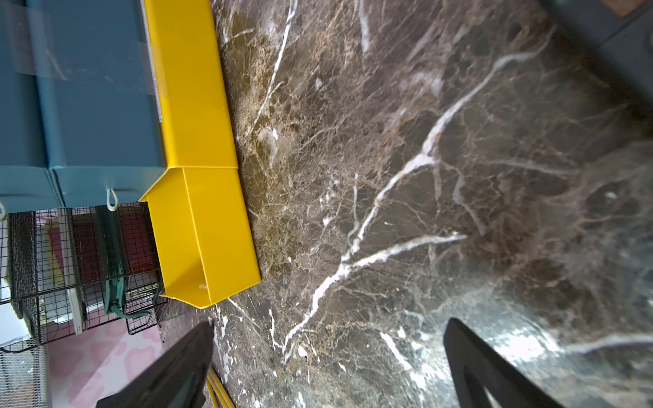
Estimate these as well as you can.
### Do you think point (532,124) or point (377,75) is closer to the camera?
point (532,124)

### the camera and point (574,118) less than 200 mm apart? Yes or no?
yes

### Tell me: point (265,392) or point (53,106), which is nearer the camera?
point (53,106)

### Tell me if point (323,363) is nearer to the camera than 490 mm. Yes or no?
yes

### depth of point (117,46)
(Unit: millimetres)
219

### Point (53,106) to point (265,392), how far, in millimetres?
348

